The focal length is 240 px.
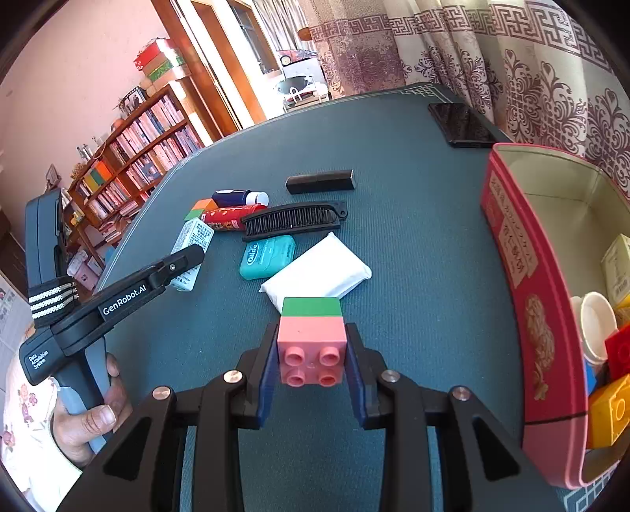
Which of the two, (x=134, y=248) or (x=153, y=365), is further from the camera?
(x=134, y=248)

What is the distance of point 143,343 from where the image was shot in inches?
8.87

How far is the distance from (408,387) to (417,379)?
73 millimetres

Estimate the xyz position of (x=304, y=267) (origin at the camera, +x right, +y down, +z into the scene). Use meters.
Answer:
(-0.004, -0.002, 0.189)

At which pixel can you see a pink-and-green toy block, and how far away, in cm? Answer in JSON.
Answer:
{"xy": [310, 347], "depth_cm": 10.1}

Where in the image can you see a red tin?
(523,275)

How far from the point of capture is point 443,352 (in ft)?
0.43

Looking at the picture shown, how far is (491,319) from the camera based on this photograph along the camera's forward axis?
0.13 meters

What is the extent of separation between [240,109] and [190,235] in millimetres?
1575

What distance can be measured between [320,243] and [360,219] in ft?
0.17

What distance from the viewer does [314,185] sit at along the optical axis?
261mm

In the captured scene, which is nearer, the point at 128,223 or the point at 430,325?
the point at 430,325

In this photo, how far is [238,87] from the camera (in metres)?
1.72

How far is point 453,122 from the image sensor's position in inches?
10.51

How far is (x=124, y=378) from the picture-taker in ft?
0.67

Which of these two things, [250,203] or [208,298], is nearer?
[208,298]

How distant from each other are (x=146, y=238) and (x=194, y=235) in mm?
280

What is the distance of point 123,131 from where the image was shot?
106.0 centimetres

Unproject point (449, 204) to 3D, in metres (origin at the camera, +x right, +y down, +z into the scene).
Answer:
(0.130, -0.061, 0.195)

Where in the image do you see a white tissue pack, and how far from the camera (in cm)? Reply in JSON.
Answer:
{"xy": [319, 271], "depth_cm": 18.2}
